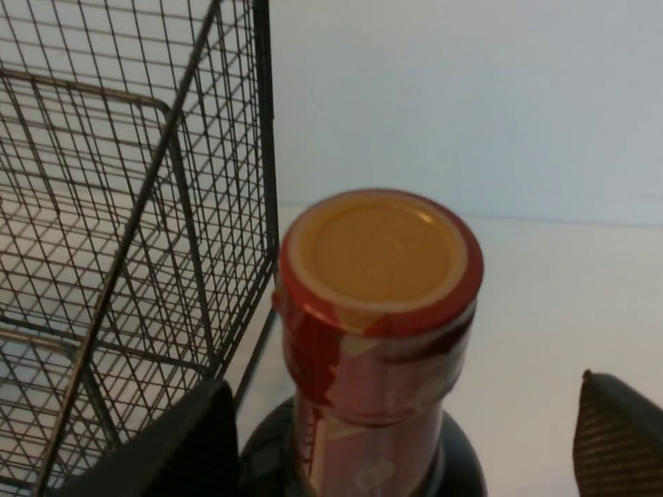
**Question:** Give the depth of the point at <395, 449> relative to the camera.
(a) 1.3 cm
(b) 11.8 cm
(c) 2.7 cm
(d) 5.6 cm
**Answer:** b

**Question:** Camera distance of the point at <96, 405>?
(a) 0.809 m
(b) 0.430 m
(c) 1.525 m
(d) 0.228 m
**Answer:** d

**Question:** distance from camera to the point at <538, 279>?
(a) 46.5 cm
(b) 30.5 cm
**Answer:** a

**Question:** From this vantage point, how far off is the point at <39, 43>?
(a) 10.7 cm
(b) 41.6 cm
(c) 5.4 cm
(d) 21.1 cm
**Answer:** b

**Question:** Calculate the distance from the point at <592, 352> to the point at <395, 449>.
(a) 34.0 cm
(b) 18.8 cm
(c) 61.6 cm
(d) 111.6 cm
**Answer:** a

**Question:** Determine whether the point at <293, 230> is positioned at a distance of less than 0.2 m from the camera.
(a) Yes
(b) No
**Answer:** a

